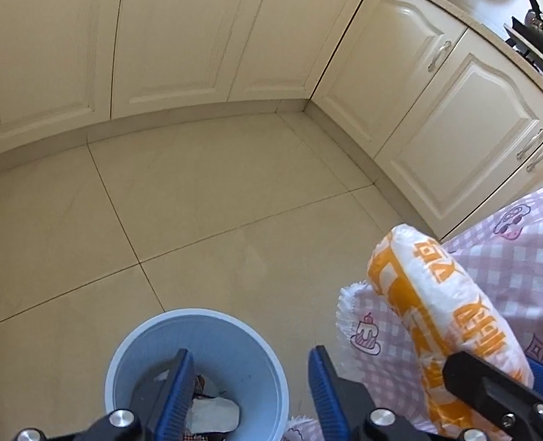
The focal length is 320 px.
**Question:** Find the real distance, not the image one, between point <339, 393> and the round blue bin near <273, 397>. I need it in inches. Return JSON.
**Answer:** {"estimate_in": 14.9}

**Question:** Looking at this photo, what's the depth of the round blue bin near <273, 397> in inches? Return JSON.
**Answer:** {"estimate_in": 16.0}

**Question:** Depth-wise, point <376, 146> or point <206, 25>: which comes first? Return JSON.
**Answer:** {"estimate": "point <206, 25>"}

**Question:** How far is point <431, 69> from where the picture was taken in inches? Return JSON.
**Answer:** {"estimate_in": 36.2}

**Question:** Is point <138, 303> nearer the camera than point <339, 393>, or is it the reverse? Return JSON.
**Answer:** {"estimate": "point <339, 393>"}

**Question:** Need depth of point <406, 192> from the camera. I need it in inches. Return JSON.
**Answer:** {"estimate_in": 45.5}

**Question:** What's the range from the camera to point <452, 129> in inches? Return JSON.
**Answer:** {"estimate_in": 36.8}

